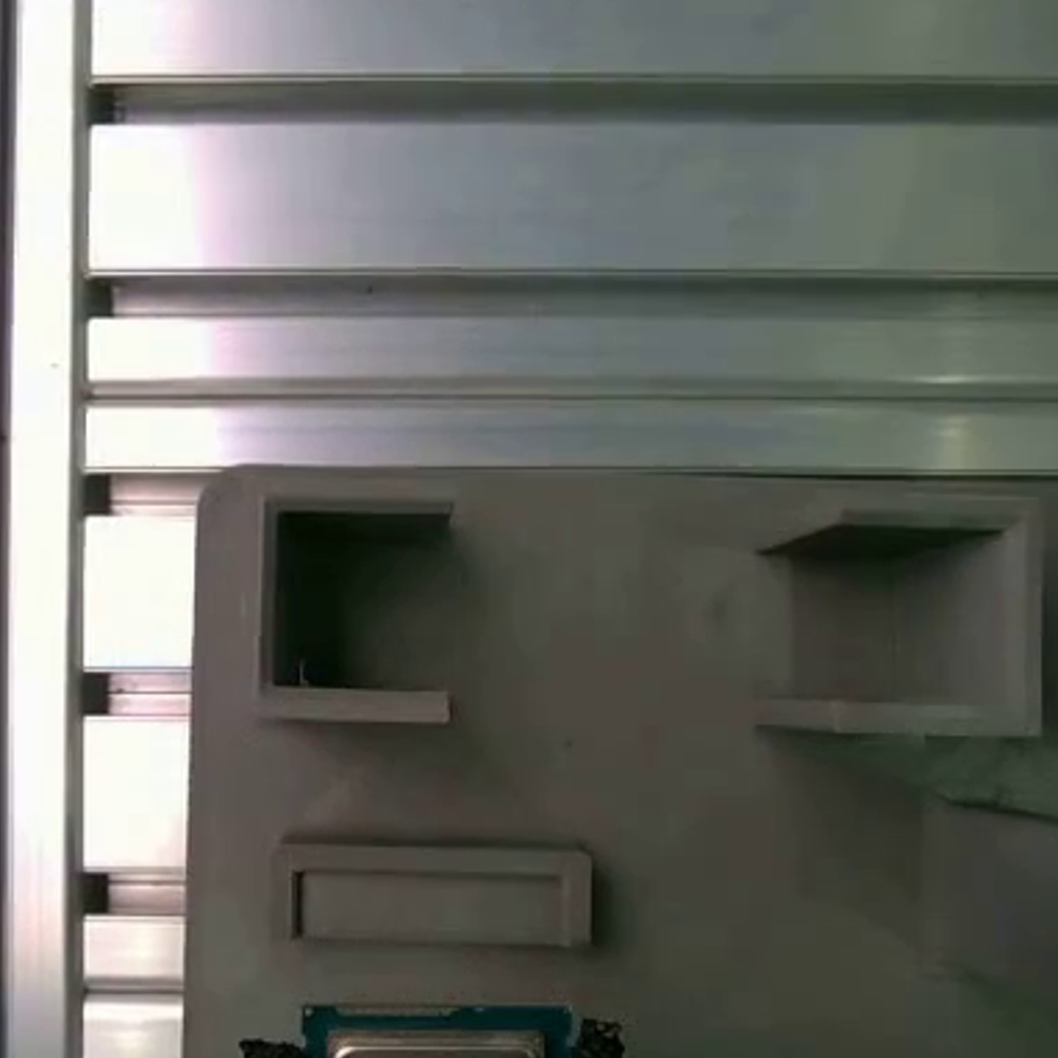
Operator: wondering how long the grey fixture block at (337, 892) is
Don't use digits.
Robot: Six centimetres
Operator: How much distance separates the camera from the grey fixture block at (337, 892)? Don't use digits.
Robot: Twenty centimetres
Operator: How wide does the hand have to open to take the grey fixture block at (337, 892)? Don't use digits.
Robot: Two centimetres
